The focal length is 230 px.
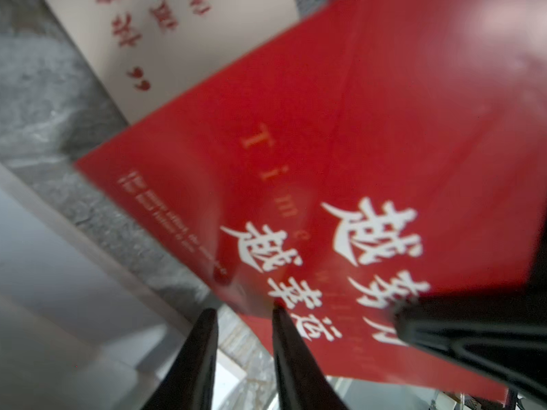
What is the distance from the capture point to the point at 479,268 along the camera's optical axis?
0.230 feet

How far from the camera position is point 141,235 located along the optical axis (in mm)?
78

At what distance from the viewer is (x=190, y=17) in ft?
0.25

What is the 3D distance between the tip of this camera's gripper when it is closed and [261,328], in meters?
0.02

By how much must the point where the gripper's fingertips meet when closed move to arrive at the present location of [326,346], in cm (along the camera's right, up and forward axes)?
(3.5, -1.4, 1.5)

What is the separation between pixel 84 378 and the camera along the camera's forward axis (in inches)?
2.74

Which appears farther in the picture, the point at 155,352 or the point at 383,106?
the point at 155,352

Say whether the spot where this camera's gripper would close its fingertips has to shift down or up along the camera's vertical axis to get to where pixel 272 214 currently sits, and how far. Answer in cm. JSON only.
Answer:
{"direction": "up", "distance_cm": 4.4}

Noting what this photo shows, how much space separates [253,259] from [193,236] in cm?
2.2

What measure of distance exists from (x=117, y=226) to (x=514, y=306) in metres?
0.12

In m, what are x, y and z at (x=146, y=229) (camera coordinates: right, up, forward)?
(-0.046, -0.008, 0.079)

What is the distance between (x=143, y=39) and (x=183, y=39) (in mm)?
14

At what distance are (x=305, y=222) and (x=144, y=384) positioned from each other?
0.09m

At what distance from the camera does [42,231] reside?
0.06m

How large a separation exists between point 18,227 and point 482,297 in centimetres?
13.0

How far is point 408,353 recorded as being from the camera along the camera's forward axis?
100 mm

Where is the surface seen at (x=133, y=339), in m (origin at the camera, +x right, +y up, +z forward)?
(-0.052, -0.046, 0.080)

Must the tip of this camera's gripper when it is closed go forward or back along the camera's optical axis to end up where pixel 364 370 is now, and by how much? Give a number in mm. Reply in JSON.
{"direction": "forward", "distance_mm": 21}

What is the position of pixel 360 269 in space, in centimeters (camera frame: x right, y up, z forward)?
(2.6, -1.9, 7.6)

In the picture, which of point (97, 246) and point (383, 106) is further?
point (97, 246)

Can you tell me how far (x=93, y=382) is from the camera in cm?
7.2

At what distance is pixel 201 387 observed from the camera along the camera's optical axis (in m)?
0.07

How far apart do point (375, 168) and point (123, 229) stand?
3.09 inches

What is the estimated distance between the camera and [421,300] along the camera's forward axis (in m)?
0.08

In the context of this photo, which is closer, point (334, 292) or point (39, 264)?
point (39, 264)
